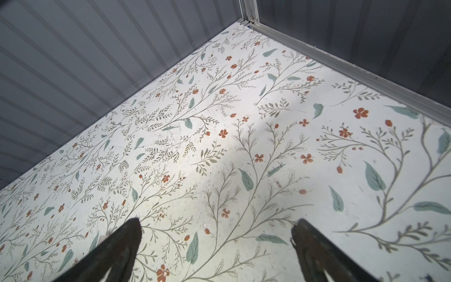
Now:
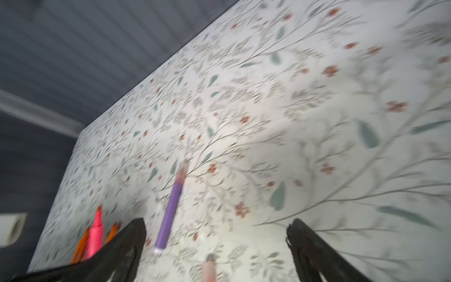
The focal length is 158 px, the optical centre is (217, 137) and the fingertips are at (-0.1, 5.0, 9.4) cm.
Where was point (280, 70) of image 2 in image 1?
[192, 133]
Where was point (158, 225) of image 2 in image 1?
out of view
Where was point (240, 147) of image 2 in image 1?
[161, 206]
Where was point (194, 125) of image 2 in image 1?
[119, 190]
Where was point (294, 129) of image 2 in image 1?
[203, 182]
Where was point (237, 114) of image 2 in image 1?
[160, 174]
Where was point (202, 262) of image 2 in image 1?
out of view
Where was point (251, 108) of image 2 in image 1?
[171, 167]
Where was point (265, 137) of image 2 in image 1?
[182, 193]
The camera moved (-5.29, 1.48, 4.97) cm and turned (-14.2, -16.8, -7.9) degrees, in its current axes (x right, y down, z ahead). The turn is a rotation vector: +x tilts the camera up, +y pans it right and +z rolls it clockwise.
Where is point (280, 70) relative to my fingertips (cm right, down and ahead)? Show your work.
Match in image 1: (192, 133)
Lens distortion: small
With the camera's turn undone = (192, 133) rotated by (14.2, 16.8, 7.9) degrees = (242, 92)
Disparity in x = 242 − 280 = -38 px
Pixels from centre = 242 − 217 = 25 px
Depth = (focal length × move right − pixels from centre × move ahead) ÷ disparity = (158 × (-5.29) − 25 × 4.97) ÷ (-38) = (-835.82 − 124.25) ÷ (-38) = -960.07 ÷ (-38) = 25.3 cm
Right of the camera ≈ 10.1 cm
Down from the camera ≈ -10.1 cm
From the fingertips = (right, down, depth) − fingertips = (10.1, -10.1, 25.3) − (-0.1, 5.0, 9.4) = (10.2, -15.1, 15.9) cm
If I closed now, would that point be between the fingertips? no
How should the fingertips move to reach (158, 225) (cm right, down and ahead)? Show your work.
Match in image 1: out of view, so can't triangulate
Depth by eye ≈ 26.9 cm
Right of the camera ≈ -10.0 cm
Down from the camera ≈ 14.0 cm
From the fingertips = (right, down, depth) − fingertips = (-10.0, 14.0, 26.9) − (-0.1, 5.0, 9.4) = (-9.9, 9.0, 17.5) cm
If I closed now, would that point be between the fingertips? no
